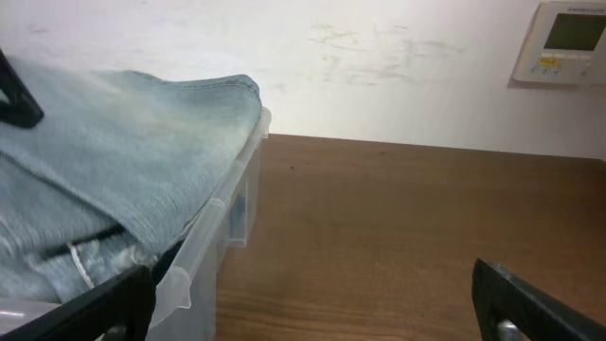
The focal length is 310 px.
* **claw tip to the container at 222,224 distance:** 0.11 m.
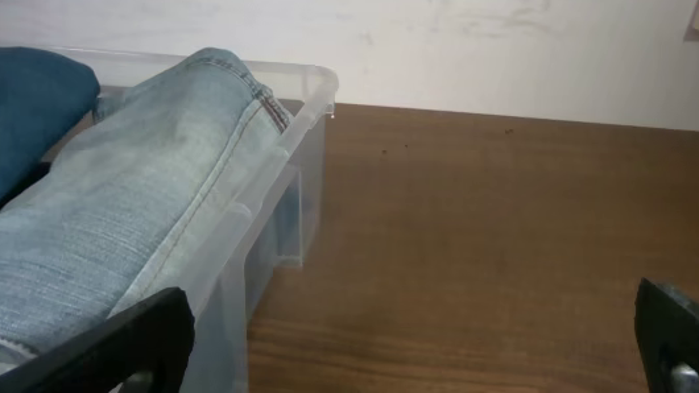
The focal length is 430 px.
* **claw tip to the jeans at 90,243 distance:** 0.16 m.
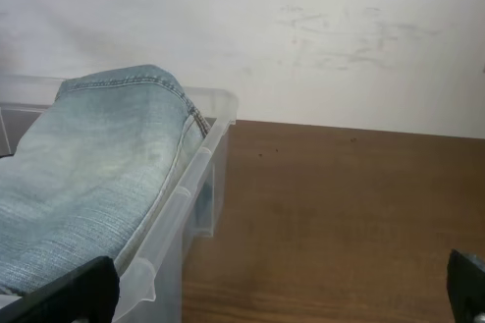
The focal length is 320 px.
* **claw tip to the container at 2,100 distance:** 0.43 m.
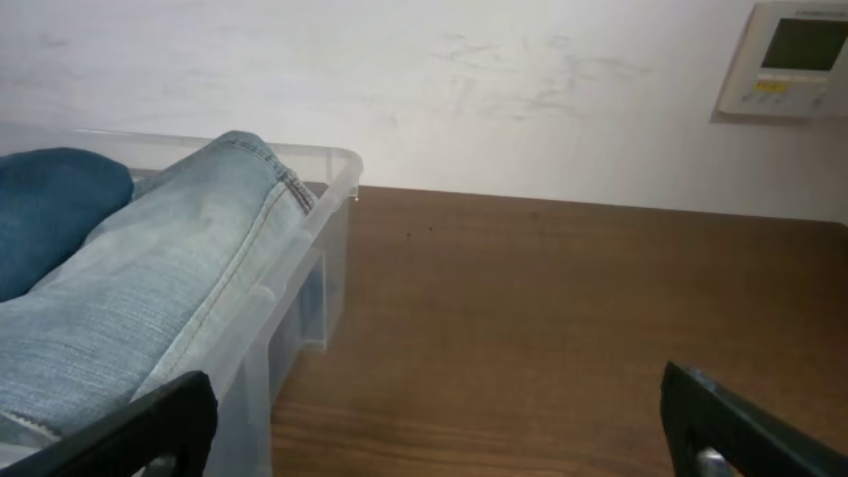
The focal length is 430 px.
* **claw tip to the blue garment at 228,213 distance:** 0.19 m.
